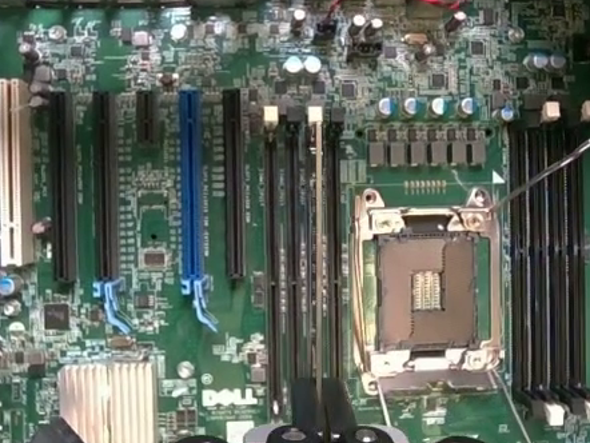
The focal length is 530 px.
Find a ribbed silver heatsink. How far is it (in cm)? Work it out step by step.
Location: (107, 406)
Edges: (60, 412), (156, 405)
Size in pixels = √((156 - 60)² + (412 - 405)²) = 96 px
Real size ≈ 4.5 cm
Depth = focal length · real size / size in pixels = 530 · 4.5 / 96 = 24.8 cm
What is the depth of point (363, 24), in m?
0.255
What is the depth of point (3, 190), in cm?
24.1
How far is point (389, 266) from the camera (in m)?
0.266
